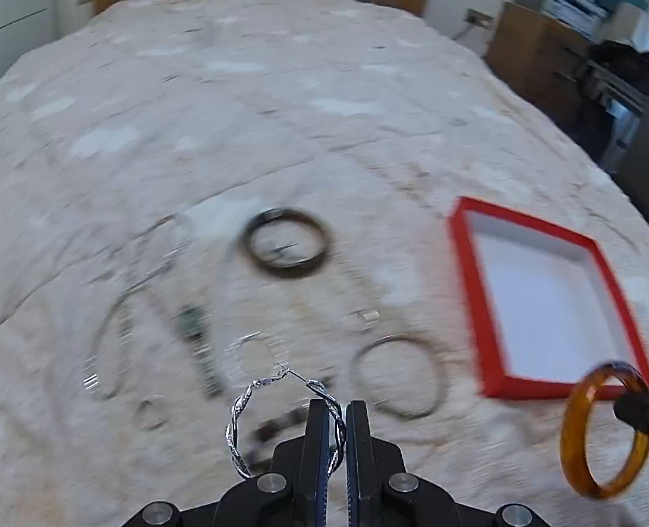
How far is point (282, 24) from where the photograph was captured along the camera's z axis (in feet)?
3.093

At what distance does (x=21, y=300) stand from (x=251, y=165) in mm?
270

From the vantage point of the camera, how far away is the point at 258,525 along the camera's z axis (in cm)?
5.7

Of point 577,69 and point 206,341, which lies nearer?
point 206,341

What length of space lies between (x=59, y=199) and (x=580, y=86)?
1.961 m

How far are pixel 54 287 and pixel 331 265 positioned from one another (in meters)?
0.237

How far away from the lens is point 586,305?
1.091ft

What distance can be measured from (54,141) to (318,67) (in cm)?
52.3

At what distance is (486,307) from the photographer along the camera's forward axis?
26.3cm

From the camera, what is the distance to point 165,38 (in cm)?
78.3

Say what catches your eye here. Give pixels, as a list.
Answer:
- twisted silver hoop earring (285, 419)

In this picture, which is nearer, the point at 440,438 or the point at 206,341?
the point at 440,438

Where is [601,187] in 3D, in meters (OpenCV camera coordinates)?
(0.528, -0.170, 0.550)

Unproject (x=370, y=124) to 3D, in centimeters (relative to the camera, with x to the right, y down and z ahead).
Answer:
(6.6, -21.0, 51.9)

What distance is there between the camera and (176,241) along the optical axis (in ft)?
0.978

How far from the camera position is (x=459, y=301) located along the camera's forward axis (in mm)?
300

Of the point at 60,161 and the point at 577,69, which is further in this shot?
the point at 577,69

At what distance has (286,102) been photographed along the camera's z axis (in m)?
0.536
